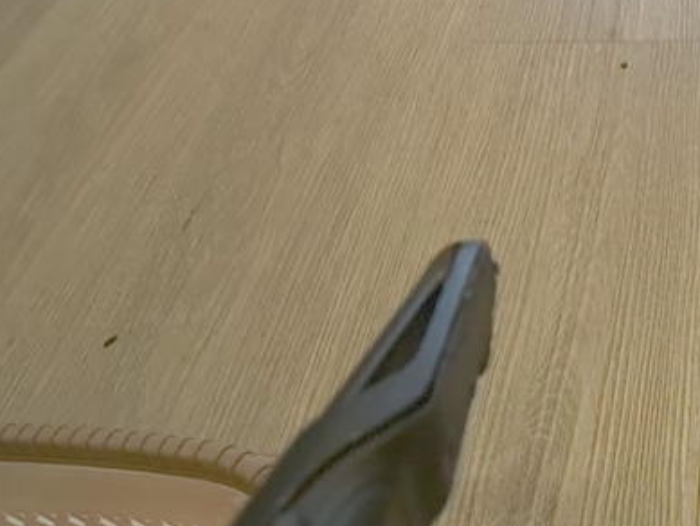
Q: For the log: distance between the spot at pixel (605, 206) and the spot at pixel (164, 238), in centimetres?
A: 27.5 centimetres.
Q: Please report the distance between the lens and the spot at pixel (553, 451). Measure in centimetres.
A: 44.8 centimetres.
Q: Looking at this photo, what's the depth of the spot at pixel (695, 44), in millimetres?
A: 571 millimetres.
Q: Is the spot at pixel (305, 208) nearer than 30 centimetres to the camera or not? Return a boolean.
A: False
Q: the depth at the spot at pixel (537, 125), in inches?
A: 22.7 inches.
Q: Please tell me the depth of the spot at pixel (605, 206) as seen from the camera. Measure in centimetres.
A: 52.0 centimetres.
